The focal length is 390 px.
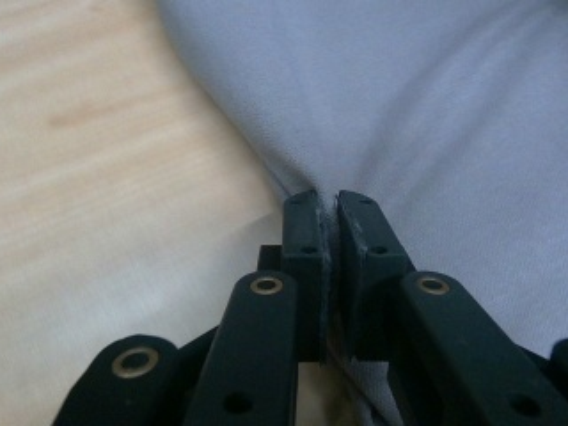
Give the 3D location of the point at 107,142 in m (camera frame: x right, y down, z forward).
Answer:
(-0.061, -0.024, 0.133)

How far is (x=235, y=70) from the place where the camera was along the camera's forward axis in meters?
0.125

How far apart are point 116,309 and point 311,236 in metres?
0.063

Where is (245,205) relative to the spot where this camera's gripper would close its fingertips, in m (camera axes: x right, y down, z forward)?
(-0.024, -0.009, 0.009)

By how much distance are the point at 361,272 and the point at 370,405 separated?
2.9cm

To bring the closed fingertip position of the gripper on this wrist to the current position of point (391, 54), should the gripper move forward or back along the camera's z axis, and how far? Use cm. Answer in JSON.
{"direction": "forward", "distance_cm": 2.7}

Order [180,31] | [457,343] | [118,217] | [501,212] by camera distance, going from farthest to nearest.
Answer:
[180,31]
[118,217]
[501,212]
[457,343]

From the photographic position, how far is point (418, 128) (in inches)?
4.59

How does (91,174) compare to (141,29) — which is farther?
(141,29)

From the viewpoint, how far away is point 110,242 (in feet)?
0.383

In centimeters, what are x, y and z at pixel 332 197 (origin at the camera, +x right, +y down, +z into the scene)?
(1.3, -0.4, 10.1)

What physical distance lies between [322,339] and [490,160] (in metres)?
0.073

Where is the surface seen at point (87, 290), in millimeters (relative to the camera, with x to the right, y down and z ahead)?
(-56, 22, 110)

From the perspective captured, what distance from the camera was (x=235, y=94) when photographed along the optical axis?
0.120m

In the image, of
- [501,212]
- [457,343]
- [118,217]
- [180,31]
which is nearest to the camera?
[457,343]

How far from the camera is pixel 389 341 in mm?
75

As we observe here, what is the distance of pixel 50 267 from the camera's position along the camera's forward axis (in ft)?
0.372

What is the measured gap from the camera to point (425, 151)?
0.365ft

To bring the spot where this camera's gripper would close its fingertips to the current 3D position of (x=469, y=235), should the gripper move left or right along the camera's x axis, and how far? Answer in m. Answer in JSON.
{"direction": "right", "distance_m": 0.035}

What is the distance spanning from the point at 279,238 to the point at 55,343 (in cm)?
6.7

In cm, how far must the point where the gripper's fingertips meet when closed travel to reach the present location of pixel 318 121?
3.5

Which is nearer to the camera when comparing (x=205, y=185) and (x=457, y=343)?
(x=457, y=343)

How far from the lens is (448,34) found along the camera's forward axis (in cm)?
14.5

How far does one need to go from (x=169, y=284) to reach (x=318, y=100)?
2.89 inches

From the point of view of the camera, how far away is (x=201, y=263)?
0.113m

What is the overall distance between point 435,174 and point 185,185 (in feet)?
0.251

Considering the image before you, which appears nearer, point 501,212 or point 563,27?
point 501,212
